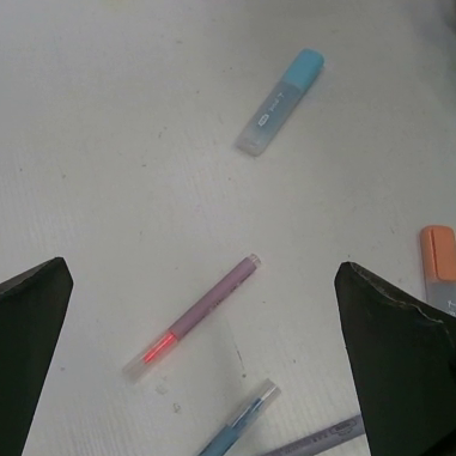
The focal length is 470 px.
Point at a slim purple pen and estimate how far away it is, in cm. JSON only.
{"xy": [225, 286], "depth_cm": 33.2}
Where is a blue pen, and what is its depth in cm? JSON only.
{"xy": [278, 105], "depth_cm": 39.6}
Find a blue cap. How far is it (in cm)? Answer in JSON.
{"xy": [305, 67], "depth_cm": 41.1}
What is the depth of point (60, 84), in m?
0.430
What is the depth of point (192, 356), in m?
0.316
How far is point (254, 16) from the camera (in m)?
0.467
